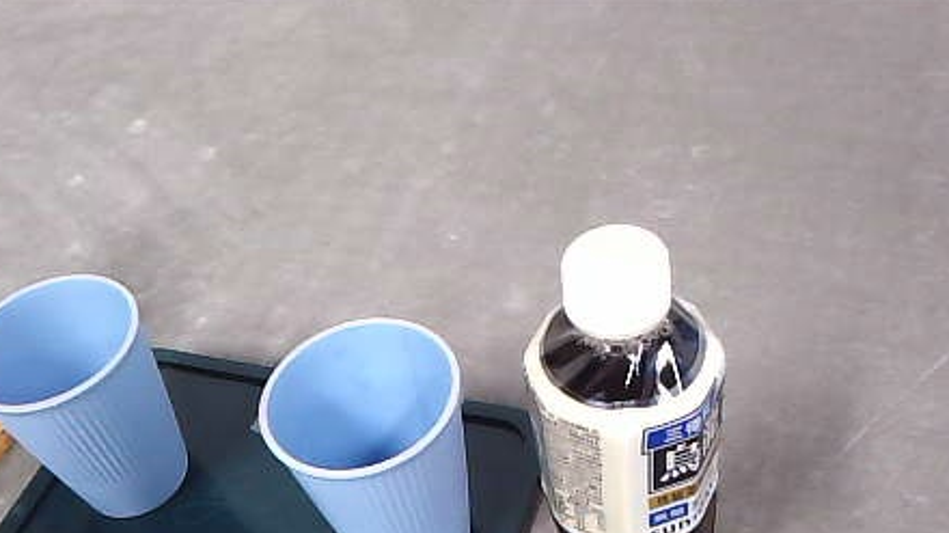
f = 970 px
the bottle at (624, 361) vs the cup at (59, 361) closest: The bottle.
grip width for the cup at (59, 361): 7.5 centimetres.
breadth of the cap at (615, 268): 3.0 centimetres.
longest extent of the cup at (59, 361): 11.9 centimetres.
